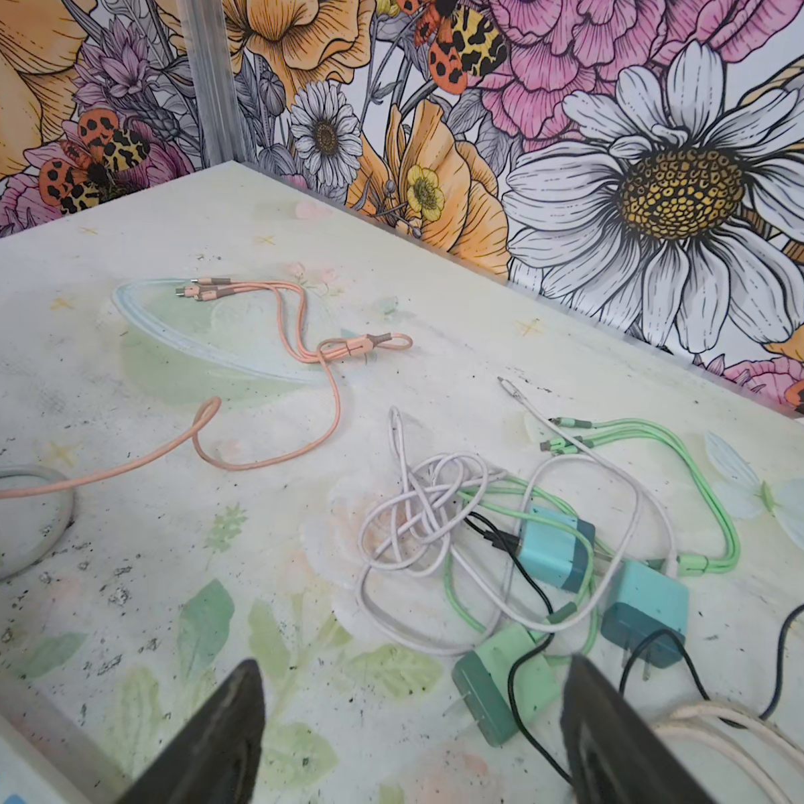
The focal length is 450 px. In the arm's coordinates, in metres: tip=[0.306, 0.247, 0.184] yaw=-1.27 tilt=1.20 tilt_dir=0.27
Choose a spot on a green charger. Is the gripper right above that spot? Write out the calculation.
Green charger: pixel (501, 688)
Spot straight below the gripper: (380, 786)
Gap right in the image ≈ 0.060 m
Gap up in the image ≈ 0.036 m
Image right, in the arm's axes = (cos(yaw), sin(yaw)) = (cos(-1.27), sin(-1.27)) = (0.296, -0.955)
Image up, in the arm's axes = (-sin(yaw), cos(yaw)) = (0.955, 0.296)
Move = gap right * image right + gap up * image up = 0.060 * (0.296, -0.955) + 0.036 * (0.955, 0.296) = (0.052, -0.047) m
New position = tip + move = (0.306, 0.247) + (0.052, -0.047) = (0.358, 0.200) m
Length of the move = sqrt(0.052^2 + (-0.047)^2) = 0.070 m
Lined up (within 0.02 m)? 0.070 >= 0.02, so no
